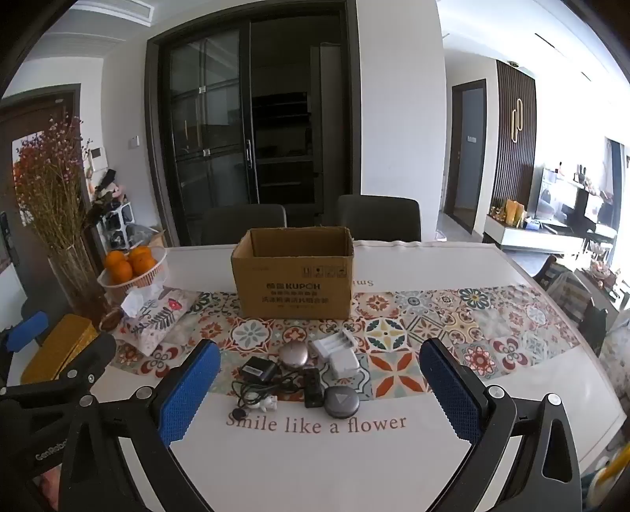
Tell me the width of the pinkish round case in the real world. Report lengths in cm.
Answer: approx. 5.2 centimetres
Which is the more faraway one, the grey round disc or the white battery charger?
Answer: the white battery charger
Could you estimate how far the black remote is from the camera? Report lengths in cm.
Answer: approx. 34.1 centimetres
